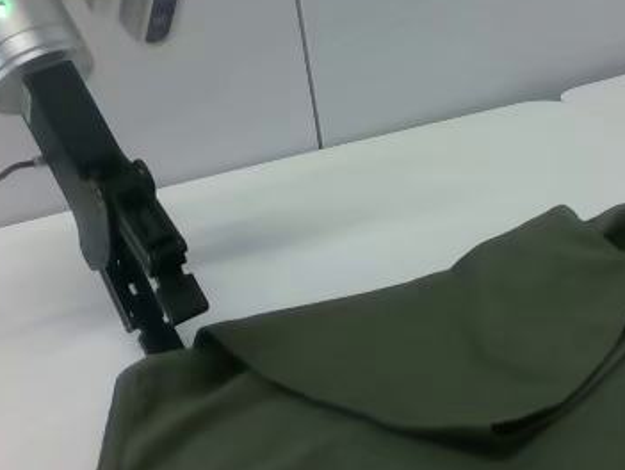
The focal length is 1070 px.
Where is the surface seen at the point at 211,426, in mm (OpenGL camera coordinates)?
(-44, -83, -476)

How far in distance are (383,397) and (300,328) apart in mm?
85

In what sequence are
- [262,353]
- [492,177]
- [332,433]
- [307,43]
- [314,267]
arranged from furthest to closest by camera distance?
[307,43], [492,177], [314,267], [262,353], [332,433]

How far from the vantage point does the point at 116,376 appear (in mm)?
557

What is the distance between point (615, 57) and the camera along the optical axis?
3.178 feet

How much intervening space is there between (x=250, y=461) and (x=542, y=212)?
301mm

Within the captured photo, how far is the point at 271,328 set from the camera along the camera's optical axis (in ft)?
1.801

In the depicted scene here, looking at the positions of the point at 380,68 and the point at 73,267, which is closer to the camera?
the point at 73,267

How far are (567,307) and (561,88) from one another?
0.477 metres

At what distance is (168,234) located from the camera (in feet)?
1.751

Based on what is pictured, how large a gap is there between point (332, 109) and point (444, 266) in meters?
0.312

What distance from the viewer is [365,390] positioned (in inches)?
18.90

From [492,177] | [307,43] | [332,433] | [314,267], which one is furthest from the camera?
[307,43]

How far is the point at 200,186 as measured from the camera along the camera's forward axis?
0.854 meters

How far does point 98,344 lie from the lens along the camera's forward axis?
1.964 ft

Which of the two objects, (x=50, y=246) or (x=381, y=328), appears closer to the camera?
(x=381, y=328)

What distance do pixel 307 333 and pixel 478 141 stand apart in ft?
1.154

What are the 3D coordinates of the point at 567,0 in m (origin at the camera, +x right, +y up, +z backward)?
(0.223, 0.205, -0.934)

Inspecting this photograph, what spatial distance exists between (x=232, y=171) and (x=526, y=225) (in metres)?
0.332

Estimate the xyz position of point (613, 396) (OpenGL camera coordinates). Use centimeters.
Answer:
(12.2, -6.5, -44.2)

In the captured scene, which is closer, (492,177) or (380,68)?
(492,177)

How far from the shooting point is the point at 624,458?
40.1 cm

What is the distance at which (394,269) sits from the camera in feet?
2.037
